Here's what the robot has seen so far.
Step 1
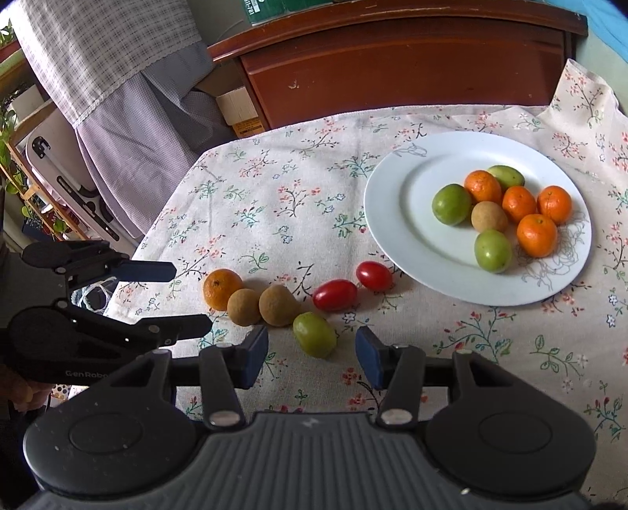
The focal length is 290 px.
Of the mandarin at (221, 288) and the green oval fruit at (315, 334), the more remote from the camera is the mandarin.
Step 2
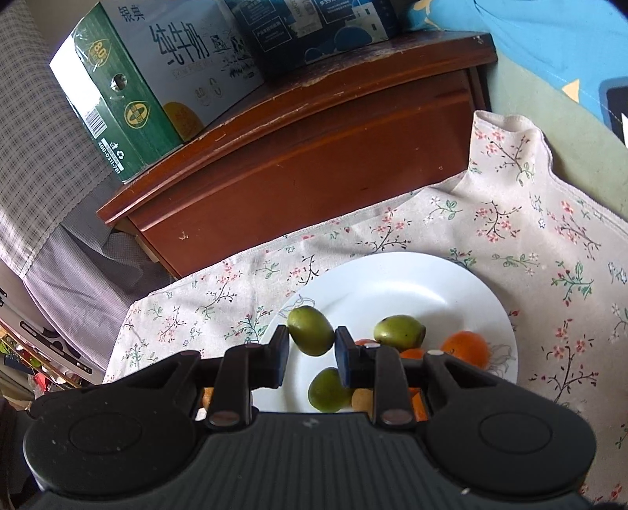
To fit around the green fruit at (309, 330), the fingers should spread 0.8 inches.
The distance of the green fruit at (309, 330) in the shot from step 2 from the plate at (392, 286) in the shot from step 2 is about 4.9 inches.
